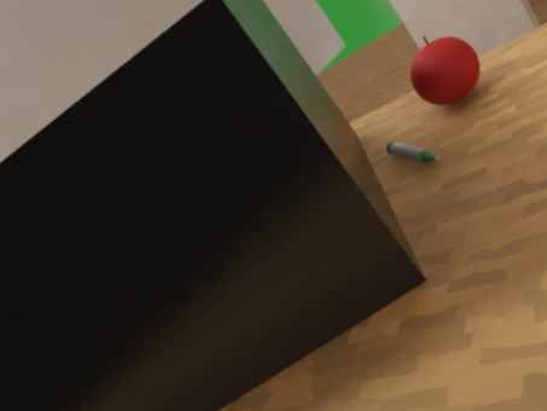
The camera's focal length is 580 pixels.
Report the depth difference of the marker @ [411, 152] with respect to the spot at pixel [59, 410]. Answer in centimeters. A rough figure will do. 12 cm farther.
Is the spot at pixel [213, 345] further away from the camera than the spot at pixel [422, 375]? yep
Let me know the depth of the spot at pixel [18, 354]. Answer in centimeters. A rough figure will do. Close to 40 cm.
